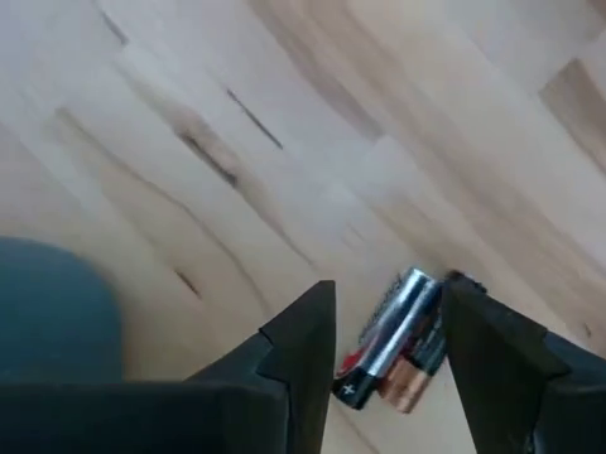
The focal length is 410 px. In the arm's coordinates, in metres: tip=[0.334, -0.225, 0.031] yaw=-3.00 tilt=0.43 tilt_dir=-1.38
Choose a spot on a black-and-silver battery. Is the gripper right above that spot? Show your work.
Black-and-silver battery: pixel (407, 307)
Spot straight below the gripper: (382, 288)
Offset right in the image: about 0.008 m
Offset up in the image: about -0.005 m
Image right, in the arm's axes = (cos(yaw), sin(yaw)) = (cos(-3.00), sin(-3.00)) = (-0.990, -0.141)
Image up, in the arm's axes = (-sin(yaw), cos(yaw)) = (0.141, -0.990)
Move = offset right * image right + offset up * image up = 0.008 * (-0.990, -0.141) + (-0.005) * (0.141, -0.990) = (-0.009, 0.004) m
Goal = tip + move = (0.334, -0.225) + (-0.009, 0.004) = (0.325, -0.221) m
Length of the move = sqrt((-0.009)^2 + 0.004^2) = 0.010 m
Lined up (within 0.02 m)? 0.010 < 0.02, so yes
